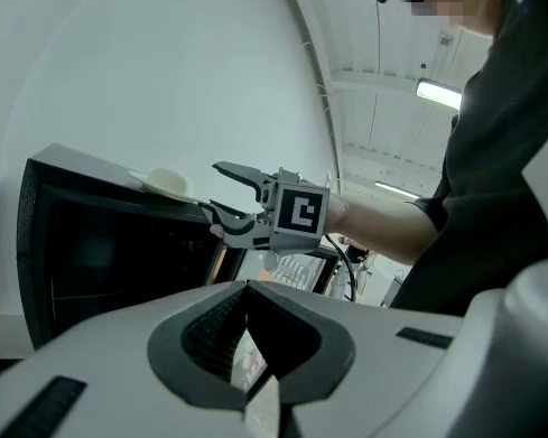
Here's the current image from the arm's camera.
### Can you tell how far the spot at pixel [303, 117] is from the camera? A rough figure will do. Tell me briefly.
Seen from the camera, the spot at pixel [303, 117] lies at a depth of 165 cm.

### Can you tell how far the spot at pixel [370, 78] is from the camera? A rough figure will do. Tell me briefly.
Seen from the camera, the spot at pixel [370, 78] lies at a depth of 145 cm.

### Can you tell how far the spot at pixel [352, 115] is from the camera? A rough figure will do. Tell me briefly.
Seen from the camera, the spot at pixel [352, 115] lies at a depth of 228 cm.

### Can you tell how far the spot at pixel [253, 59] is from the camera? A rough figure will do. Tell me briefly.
Seen from the camera, the spot at pixel [253, 59] lies at a depth of 81 cm.

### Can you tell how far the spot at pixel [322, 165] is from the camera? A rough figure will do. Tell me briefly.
Seen from the camera, the spot at pixel [322, 165] lies at a depth of 279 cm.

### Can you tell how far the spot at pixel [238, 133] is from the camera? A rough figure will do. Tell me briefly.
Seen from the camera, the spot at pixel [238, 133] lies at a depth of 96 cm.

